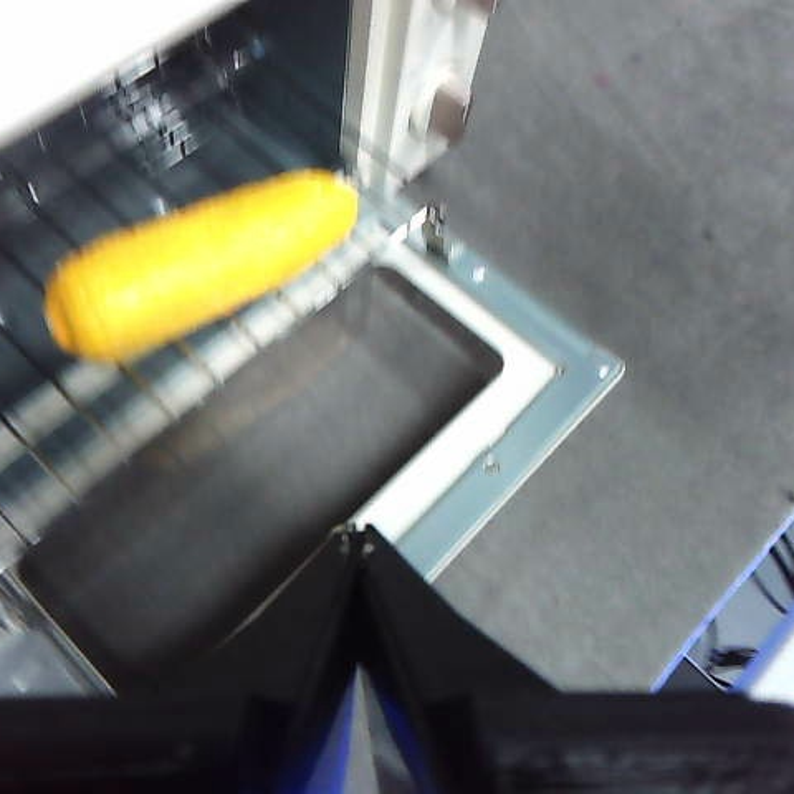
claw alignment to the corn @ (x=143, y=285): left 79 millimeters, up 13 millimeters
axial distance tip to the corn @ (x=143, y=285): 167 millimeters
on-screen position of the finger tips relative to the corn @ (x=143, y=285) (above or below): below
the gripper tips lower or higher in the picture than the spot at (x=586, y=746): higher
